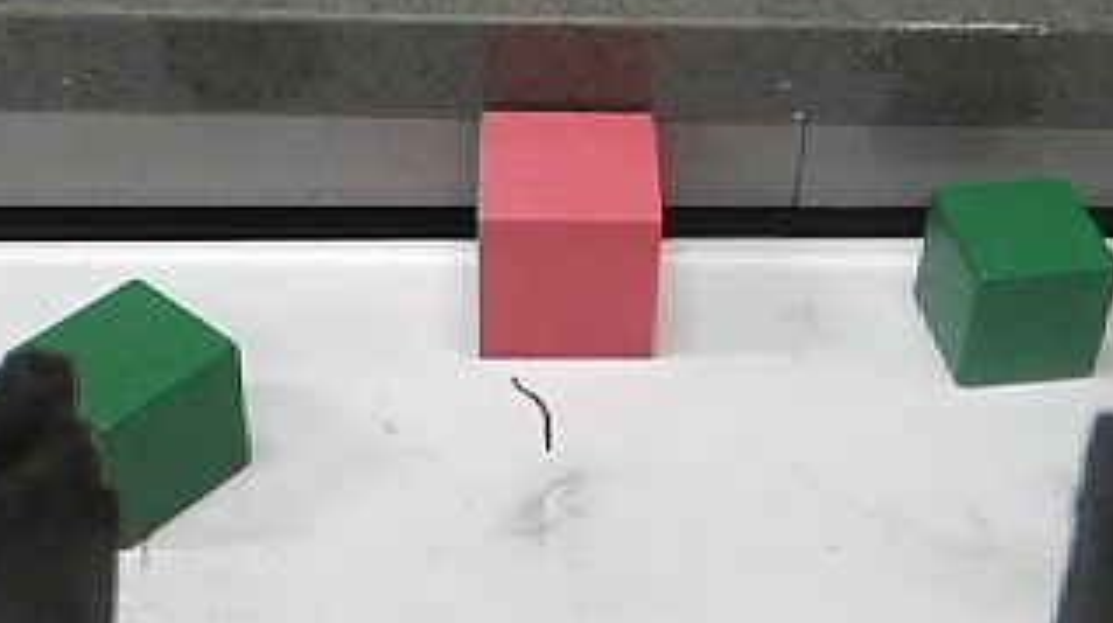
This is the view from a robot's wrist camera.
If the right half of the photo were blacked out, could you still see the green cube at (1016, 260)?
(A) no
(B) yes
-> A
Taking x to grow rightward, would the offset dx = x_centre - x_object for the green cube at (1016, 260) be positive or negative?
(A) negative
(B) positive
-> A
